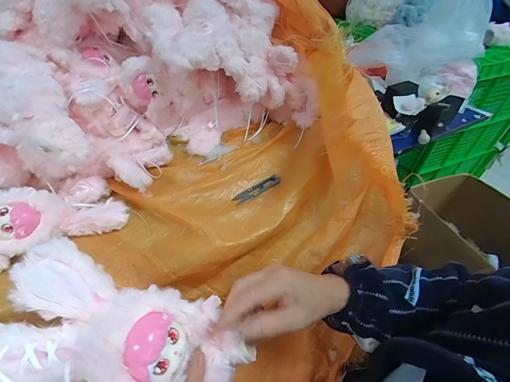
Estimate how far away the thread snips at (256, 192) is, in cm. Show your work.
Edges: (233, 200), (278, 175)
True size ≈ 9.5 cm
Size in pixels = √((278 - 233)² + (200 - 175)²) = 51 px
Focal length ≈ 260 px
Depth = focal length × true size / size in pixels = 260 × 9.5 / 51 = 48.4 cm
